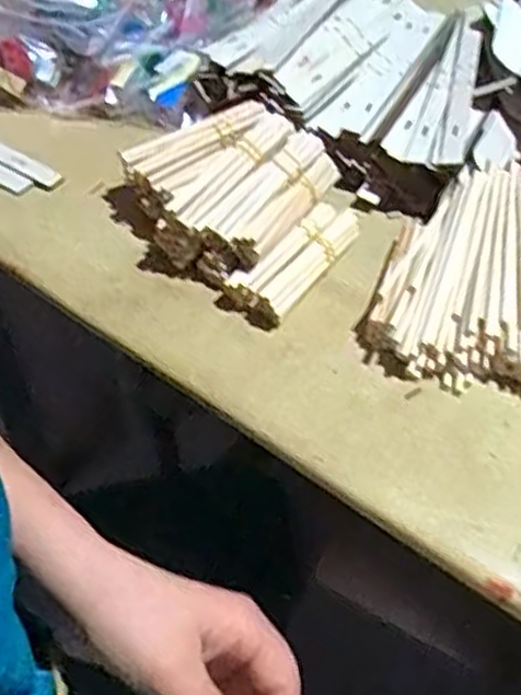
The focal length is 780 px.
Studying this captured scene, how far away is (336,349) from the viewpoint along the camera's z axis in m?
0.461

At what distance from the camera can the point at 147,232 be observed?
51.5 cm

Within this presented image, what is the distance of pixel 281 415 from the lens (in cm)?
41.9

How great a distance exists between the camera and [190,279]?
0.495m

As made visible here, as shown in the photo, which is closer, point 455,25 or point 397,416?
point 397,416

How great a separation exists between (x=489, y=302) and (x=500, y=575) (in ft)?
0.537

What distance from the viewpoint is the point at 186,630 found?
381 mm

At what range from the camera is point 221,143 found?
0.525 meters

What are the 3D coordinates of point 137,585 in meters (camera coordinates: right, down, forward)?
(-0.060, 0.118, 0.393)

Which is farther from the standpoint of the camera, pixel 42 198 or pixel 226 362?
pixel 42 198

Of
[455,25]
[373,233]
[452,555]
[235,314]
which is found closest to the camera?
[452,555]

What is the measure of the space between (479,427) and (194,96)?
1.089 feet

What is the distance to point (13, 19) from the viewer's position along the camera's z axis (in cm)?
61.3

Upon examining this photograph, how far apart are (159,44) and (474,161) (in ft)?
0.871

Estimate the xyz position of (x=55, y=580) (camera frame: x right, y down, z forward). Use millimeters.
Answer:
(-98, 113, 386)

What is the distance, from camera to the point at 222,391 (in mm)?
437

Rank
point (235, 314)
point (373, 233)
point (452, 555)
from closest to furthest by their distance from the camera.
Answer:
point (452, 555)
point (235, 314)
point (373, 233)

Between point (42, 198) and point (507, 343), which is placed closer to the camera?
point (507, 343)

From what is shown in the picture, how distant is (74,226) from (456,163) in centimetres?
25.2

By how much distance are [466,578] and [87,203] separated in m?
0.349

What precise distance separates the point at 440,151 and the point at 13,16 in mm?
330

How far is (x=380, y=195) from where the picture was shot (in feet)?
1.787

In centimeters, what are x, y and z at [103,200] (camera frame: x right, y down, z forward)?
(-10.3, -9.7, 54.7)
